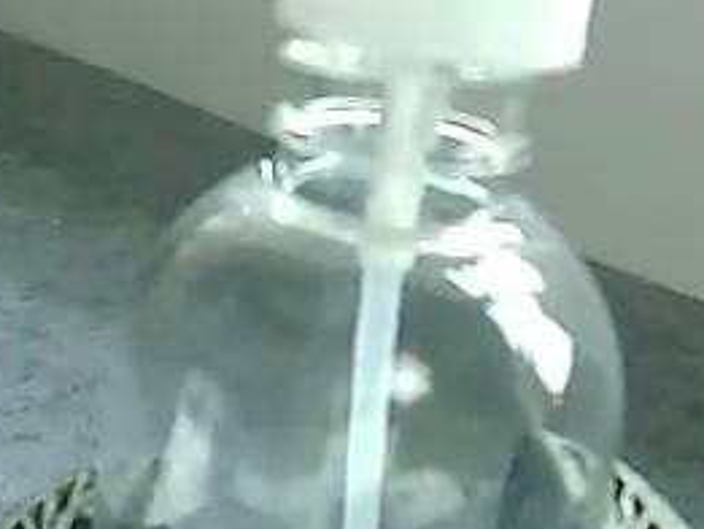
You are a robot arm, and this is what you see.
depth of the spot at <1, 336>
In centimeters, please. I'd estimate 41.3cm.
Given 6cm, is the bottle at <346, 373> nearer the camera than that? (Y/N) N
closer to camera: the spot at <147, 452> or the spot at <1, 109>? Looks like the spot at <147, 452>.
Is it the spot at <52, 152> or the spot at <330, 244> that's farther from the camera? The spot at <52, 152>.
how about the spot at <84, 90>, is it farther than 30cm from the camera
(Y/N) Y
